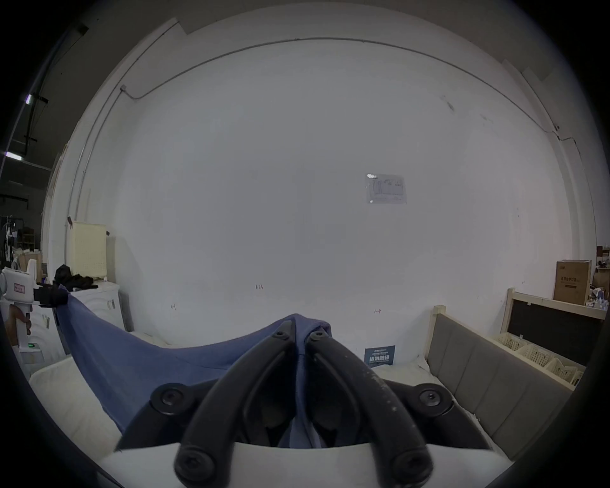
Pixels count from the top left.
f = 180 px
<question>If I'm looking through this camera, how far away is point (412,367)? Roughly is fine.</question>
<answer>about 27 inches</answer>
<question>Answer this for the image: point (441,315) closer to the camera than point (178,165)?</question>
<answer>yes</answer>
<question>How far is point (431,314) from where the picture was taken? Roughly is fine.</question>
<answer>about 31 inches</answer>
<question>20 inches — is point (407,318) closer than that to the camera?</question>
<answer>no</answer>
<question>How much distance separates the camera from point (329,285)? Roughly is fine.</question>
<answer>about 34 inches</answer>
<question>Find the depth of point (393,252). Roughly is fine.</question>
<answer>about 33 inches</answer>
